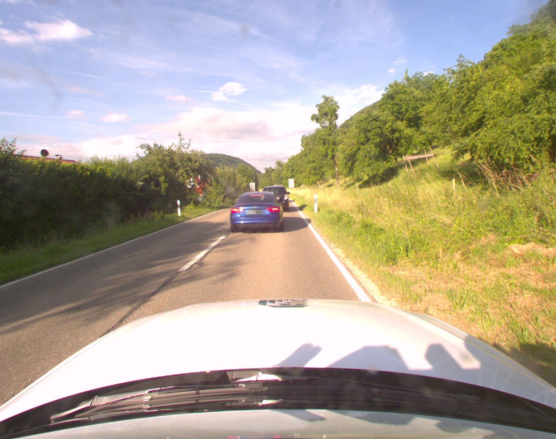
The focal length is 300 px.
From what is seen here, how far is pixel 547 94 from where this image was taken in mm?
8821

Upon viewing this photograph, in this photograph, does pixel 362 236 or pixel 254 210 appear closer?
pixel 362 236

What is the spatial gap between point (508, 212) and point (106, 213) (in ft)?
54.7

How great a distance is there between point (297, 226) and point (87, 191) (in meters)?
10.7

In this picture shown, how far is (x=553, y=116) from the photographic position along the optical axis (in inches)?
334

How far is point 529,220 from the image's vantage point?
5987 mm

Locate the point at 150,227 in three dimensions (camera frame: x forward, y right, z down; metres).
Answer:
(12.30, -5.19, 0.28)

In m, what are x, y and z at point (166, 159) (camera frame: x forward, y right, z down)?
(25.52, -9.67, -5.12)

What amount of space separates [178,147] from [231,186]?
2224 cm

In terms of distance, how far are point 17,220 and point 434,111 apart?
1746 cm

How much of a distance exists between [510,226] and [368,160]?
20163 millimetres

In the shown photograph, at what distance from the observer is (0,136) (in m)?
9.66

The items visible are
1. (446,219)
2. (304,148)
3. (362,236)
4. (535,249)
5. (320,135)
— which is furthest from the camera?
(304,148)

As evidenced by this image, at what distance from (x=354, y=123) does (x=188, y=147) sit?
16.1 meters

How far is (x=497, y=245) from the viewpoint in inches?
223

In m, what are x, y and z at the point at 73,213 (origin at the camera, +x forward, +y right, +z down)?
(14.24, -9.62, -0.31)

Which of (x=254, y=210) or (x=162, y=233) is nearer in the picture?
(x=254, y=210)

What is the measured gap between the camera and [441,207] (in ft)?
27.0

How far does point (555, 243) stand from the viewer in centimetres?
515

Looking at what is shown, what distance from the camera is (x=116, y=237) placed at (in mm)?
9744

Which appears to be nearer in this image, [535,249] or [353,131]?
[535,249]

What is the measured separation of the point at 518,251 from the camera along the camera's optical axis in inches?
213

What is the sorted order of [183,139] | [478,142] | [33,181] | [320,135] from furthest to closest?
[320,135] > [183,139] > [33,181] > [478,142]
